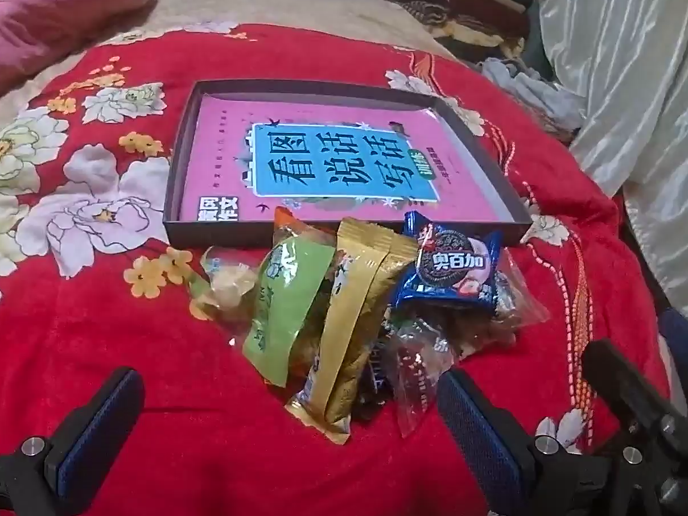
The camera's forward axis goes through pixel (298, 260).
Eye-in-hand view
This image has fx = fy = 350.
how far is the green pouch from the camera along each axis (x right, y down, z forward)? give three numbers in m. 0.000, 0.001, 0.184
